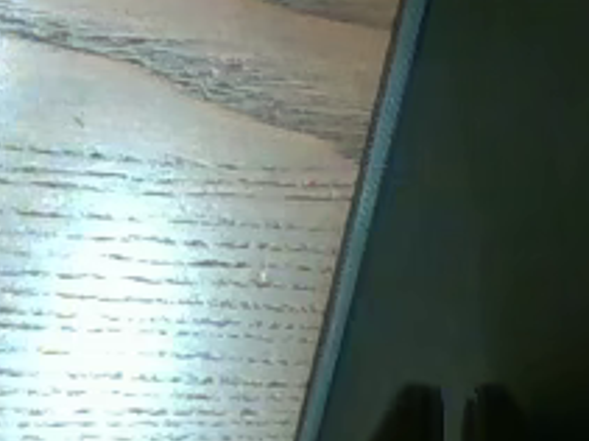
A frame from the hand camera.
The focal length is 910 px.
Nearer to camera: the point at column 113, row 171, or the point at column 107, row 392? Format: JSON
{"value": "point at column 113, row 171"}
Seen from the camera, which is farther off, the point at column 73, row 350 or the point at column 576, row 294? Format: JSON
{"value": "point at column 73, row 350"}
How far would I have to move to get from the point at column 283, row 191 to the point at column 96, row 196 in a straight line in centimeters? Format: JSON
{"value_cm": 2.8}
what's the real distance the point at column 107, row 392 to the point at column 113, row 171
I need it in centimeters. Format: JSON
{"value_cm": 4.5}
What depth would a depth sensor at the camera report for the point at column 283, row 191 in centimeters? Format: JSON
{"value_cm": 14.6}
